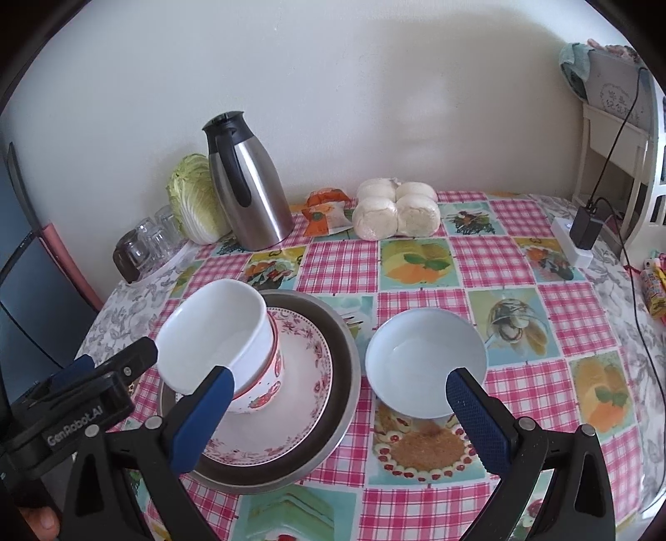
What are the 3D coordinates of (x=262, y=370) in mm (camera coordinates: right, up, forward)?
(-61, -62, 192)

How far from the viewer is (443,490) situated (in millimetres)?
170

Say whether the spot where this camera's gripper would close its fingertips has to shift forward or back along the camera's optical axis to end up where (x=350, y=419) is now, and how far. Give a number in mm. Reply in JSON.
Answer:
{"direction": "forward", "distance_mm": 57}

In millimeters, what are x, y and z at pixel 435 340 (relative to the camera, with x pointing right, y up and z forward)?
(102, -49, 250)

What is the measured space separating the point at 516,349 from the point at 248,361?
289mm

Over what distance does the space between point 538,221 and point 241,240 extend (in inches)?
24.37

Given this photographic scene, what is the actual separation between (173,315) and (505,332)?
0.373 meters

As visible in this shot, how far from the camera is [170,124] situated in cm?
45.6

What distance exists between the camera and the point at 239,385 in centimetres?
17.1

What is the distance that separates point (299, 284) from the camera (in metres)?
0.395

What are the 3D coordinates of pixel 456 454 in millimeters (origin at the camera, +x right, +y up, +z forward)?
(114, -155, 191)

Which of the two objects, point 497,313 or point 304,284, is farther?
point 304,284

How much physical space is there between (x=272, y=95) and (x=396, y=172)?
0.341 m

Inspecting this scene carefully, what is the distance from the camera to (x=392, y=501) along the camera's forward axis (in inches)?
6.86

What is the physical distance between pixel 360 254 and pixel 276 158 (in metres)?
0.345

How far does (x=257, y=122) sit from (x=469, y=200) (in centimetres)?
50.6

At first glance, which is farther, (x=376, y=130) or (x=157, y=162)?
(x=157, y=162)

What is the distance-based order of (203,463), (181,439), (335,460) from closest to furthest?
(181,439), (203,463), (335,460)

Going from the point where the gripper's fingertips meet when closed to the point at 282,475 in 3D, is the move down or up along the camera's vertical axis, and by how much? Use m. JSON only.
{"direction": "down", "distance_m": 0.107}

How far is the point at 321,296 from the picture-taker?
1.205 feet

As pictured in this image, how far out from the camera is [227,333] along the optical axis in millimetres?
257

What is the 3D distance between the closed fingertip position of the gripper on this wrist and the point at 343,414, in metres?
0.088

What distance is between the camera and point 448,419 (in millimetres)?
219

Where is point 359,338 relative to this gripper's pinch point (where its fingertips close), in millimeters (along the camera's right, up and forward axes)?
(25, -18, 180)

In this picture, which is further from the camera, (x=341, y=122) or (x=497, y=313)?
(x=341, y=122)

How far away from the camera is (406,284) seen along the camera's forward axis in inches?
13.84

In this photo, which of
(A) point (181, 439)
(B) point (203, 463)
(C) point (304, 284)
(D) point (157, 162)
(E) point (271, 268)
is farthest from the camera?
(D) point (157, 162)
